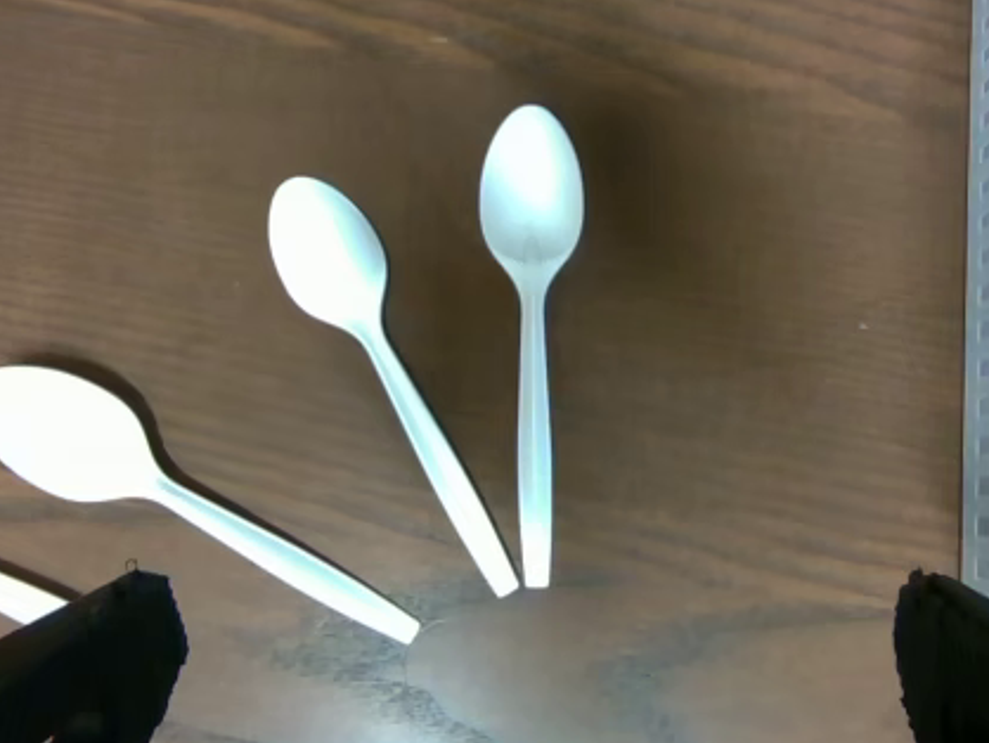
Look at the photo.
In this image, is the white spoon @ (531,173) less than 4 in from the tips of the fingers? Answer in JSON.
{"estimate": false}
